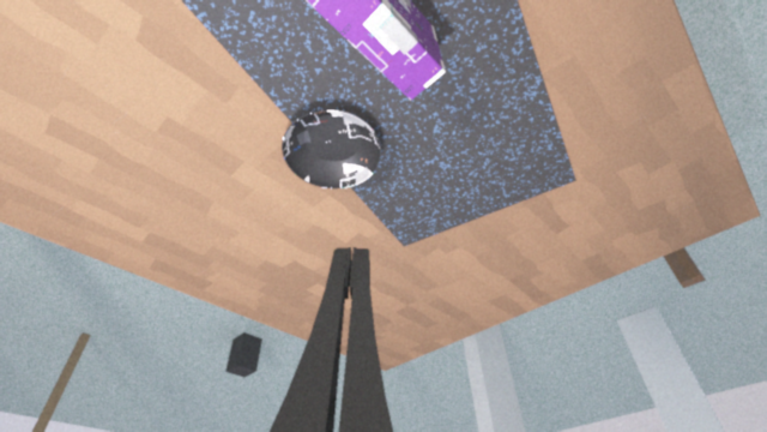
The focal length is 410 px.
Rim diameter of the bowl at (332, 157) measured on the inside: 11.8 centimeters
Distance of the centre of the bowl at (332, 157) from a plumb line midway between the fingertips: 21.7 centimeters
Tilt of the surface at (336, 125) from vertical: 90 degrees
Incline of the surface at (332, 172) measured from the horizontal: 44 degrees
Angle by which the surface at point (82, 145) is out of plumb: 90 degrees
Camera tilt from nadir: 47 degrees
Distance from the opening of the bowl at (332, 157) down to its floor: 2.7 centimeters
